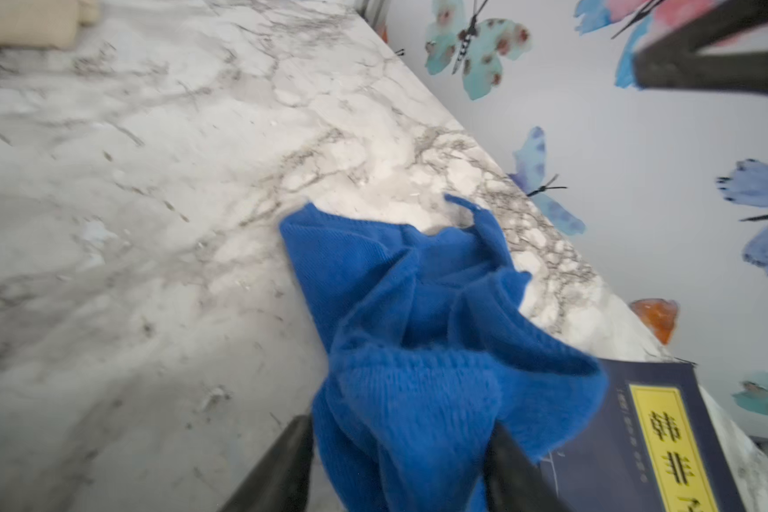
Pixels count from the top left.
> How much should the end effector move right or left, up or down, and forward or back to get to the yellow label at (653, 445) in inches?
6.8 inches to the right, 4.0 inches down, 2.3 inches forward.
